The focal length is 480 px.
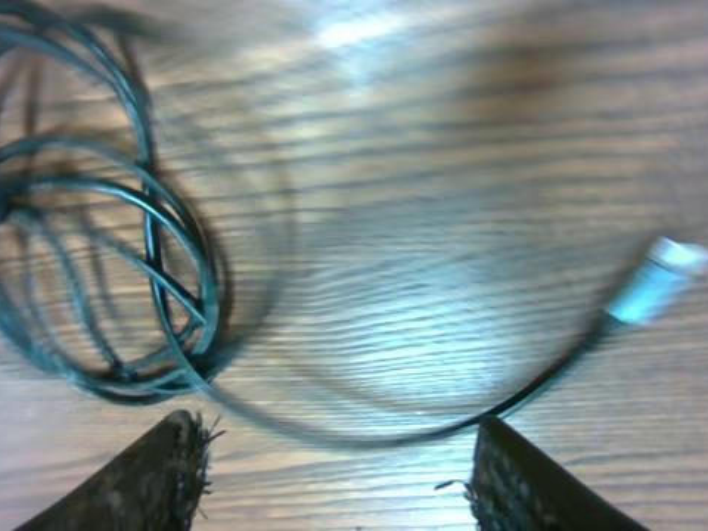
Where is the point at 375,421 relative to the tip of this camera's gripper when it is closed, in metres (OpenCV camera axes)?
(0.011, 0.031, 0.105)

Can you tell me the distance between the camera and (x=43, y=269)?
0.20 m

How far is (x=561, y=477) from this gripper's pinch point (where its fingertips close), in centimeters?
4.1

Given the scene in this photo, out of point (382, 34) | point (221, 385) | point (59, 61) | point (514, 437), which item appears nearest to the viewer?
point (514, 437)

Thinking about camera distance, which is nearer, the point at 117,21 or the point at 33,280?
the point at 117,21

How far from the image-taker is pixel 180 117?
0.500ft

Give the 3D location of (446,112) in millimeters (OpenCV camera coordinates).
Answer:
(26, -44, 137)

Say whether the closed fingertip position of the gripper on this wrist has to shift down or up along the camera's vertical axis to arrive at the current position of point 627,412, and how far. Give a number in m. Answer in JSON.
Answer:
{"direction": "down", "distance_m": 0.019}

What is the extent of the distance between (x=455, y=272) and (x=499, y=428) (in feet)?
0.26

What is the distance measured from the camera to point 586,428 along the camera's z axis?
18.2 centimetres

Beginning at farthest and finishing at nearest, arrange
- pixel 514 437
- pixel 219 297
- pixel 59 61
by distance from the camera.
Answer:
pixel 219 297 → pixel 59 61 → pixel 514 437

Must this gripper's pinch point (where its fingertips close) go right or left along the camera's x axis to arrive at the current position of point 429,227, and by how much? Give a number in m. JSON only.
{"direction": "right", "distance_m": 0.026}

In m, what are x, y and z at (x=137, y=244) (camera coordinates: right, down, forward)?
(-0.082, -0.008, 0.179)

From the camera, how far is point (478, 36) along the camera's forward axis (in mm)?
127

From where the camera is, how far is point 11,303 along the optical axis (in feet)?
0.68

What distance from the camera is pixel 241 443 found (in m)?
0.22

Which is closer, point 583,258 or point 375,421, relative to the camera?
point 583,258

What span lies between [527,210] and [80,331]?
19.0 cm

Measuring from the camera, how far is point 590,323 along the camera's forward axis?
160 mm

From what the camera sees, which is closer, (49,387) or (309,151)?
(309,151)

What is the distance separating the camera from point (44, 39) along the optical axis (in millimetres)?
148

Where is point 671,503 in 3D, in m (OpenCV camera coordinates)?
(0.126, 0.095, 0.191)

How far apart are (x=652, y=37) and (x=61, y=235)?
0.675 feet

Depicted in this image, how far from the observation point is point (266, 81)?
14.2 cm

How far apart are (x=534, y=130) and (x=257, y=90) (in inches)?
3.23

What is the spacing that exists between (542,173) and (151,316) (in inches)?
6.18

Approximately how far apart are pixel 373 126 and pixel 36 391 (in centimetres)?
21.6
